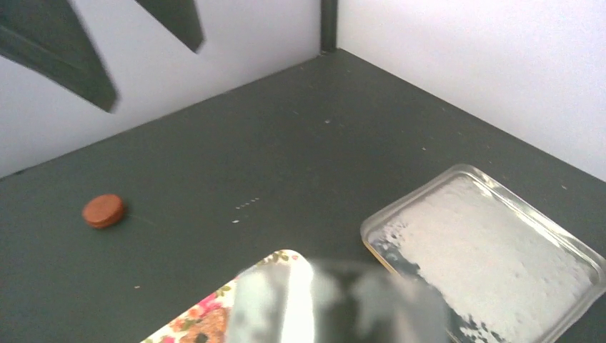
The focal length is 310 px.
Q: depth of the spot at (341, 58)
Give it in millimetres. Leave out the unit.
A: 661
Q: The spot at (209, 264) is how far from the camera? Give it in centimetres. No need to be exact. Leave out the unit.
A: 34
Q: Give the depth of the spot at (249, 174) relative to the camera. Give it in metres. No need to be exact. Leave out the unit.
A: 0.43
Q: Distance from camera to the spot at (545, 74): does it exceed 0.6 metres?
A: no
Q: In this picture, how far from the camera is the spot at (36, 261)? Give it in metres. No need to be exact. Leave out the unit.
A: 0.35
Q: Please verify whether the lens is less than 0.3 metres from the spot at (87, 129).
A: no
